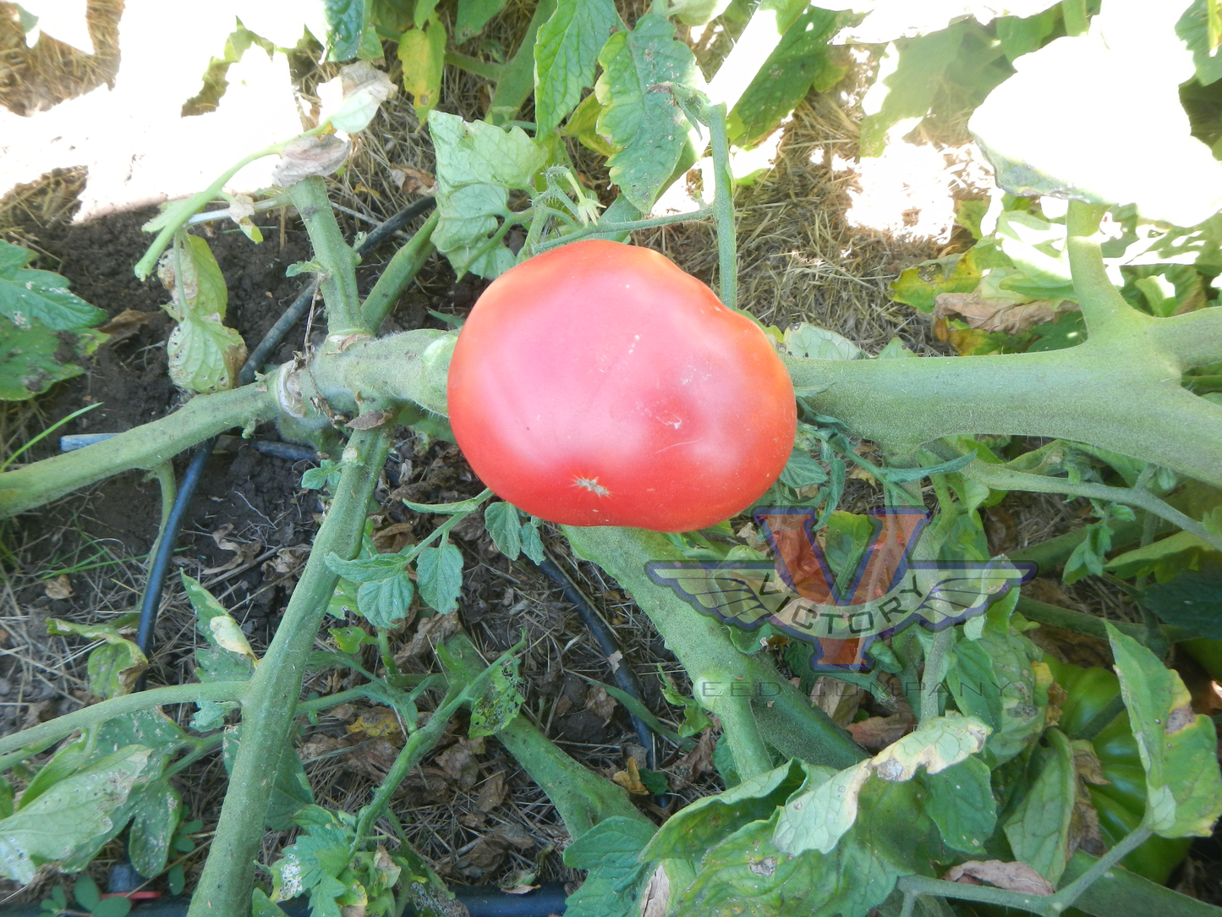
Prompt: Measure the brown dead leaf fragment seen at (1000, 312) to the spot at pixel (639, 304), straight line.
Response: I'd say 193 millimeters.

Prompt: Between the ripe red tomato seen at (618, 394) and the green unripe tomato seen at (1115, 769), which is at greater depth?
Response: The green unripe tomato is the farther one.

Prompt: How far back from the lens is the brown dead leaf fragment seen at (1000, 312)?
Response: 355 millimeters, roughly.

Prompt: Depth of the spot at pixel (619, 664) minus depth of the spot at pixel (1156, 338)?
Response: The spot at pixel (619, 664) sits 186 millimeters further back.

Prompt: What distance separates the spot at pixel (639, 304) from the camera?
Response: I'd estimate 228 millimeters.

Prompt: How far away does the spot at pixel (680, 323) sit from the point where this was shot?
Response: It's 228 millimeters away.

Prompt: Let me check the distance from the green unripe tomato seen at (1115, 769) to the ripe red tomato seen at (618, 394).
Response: roughly 253 millimeters

